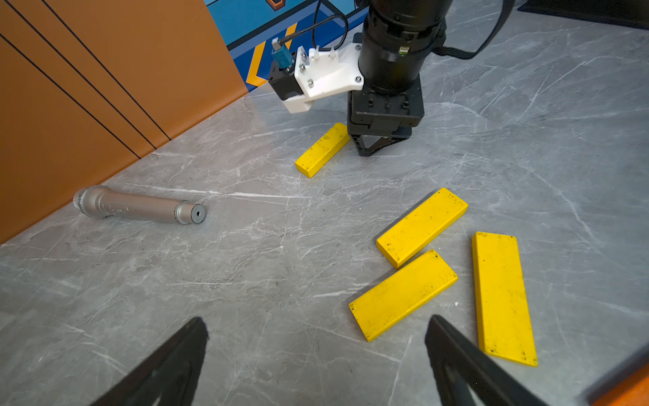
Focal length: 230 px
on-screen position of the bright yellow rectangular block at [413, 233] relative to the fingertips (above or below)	above
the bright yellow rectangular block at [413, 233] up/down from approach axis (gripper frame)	down: 4.0cm
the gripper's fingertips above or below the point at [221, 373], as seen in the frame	above
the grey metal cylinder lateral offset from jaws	left: 33.4cm
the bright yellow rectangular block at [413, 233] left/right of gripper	right
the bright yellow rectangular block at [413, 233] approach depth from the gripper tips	12.0cm
